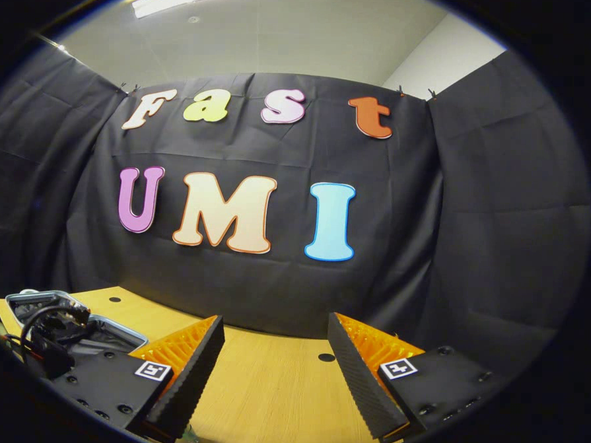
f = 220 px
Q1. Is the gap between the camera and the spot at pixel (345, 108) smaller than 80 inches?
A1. yes

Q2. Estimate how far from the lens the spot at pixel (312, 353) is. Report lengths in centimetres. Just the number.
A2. 57.1

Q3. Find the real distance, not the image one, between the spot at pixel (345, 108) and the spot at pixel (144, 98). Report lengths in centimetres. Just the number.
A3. 113.9

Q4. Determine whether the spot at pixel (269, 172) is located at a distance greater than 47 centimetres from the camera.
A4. yes

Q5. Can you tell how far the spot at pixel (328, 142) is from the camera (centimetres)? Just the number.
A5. 80.8

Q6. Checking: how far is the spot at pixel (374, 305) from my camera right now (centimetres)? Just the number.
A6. 76.2

